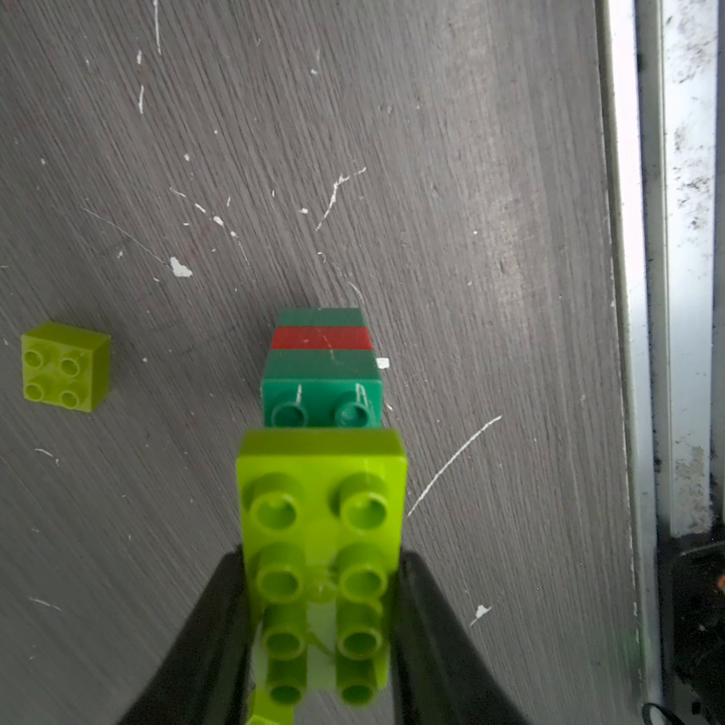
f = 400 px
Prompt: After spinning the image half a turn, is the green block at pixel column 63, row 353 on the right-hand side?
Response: Yes.

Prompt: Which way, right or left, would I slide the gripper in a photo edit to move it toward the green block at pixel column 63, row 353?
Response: Left.

